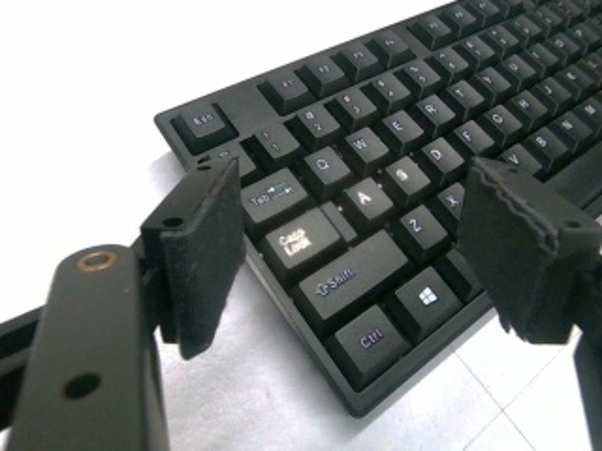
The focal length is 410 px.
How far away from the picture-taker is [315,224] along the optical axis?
0.136 metres

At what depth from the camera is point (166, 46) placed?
0.649ft

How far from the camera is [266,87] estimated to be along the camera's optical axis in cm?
16.6

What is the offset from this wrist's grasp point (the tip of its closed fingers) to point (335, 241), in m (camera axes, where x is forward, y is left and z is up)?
(0.027, 0.000, -0.010)

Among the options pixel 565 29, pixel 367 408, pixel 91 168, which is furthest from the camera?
pixel 565 29

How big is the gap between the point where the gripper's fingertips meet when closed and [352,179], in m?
0.044

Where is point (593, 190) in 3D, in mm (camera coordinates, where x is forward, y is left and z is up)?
(158, -119, 14)

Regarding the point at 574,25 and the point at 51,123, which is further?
the point at 574,25

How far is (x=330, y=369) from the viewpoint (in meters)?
0.119

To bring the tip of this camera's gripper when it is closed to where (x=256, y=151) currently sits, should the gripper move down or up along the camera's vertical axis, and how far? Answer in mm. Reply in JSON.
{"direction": "up", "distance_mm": 23}

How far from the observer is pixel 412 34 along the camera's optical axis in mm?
195

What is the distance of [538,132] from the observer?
167 mm

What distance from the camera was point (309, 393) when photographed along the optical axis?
129 millimetres

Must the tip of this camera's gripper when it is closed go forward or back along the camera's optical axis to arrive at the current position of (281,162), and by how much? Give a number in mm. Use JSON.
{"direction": "forward", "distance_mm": 41}

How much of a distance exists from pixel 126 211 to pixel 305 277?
0.072m

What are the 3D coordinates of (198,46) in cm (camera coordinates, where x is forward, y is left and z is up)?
(20.0, 4.9, 8.7)

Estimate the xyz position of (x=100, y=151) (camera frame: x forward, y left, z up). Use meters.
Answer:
(0.165, 0.079, 0.029)

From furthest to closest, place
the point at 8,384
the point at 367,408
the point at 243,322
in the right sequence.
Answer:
1. the point at 243,322
2. the point at 367,408
3. the point at 8,384

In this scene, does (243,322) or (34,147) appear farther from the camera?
(34,147)

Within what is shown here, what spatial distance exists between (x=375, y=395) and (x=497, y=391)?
0.048m

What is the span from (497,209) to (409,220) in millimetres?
53

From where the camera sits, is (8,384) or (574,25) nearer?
(8,384)

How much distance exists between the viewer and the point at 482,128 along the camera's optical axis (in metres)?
0.171

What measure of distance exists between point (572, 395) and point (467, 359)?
0.126 ft

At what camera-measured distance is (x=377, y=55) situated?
18.4cm

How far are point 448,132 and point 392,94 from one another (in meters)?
0.029

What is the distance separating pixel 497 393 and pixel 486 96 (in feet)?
0.408
